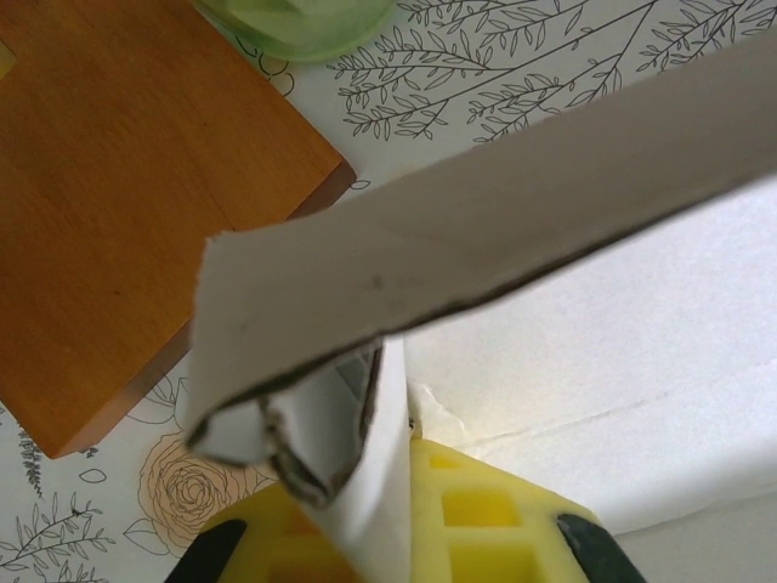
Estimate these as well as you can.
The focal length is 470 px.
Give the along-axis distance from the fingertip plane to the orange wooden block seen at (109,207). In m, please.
0.060
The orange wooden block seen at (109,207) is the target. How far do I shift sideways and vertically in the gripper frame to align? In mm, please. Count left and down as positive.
82, -36
